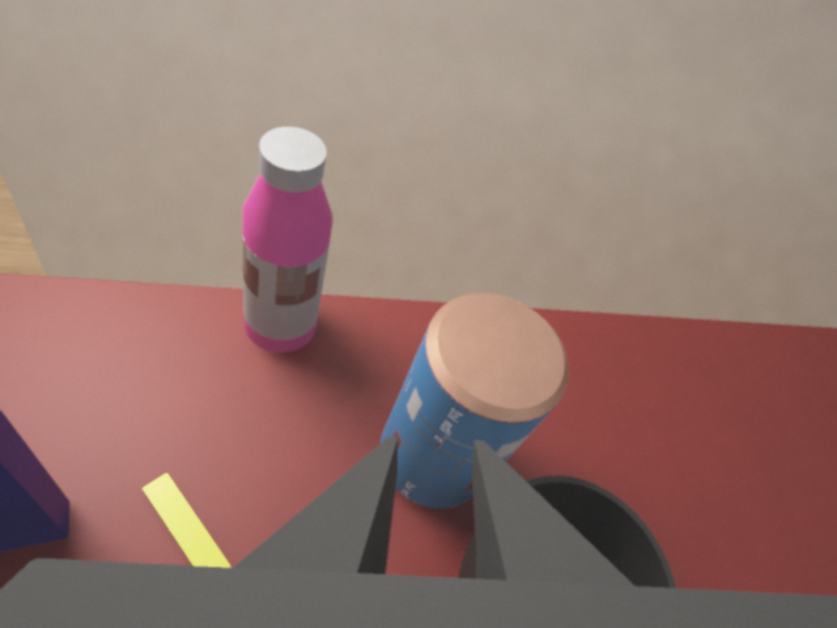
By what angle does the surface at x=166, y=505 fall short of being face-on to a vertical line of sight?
1 deg
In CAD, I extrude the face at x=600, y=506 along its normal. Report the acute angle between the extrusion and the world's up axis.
88 deg
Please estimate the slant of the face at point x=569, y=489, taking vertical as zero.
3 deg
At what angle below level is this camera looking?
52 deg
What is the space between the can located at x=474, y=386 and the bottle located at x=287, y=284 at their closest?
7.4 centimetres
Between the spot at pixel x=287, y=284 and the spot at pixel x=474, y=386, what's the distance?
12.6 centimetres
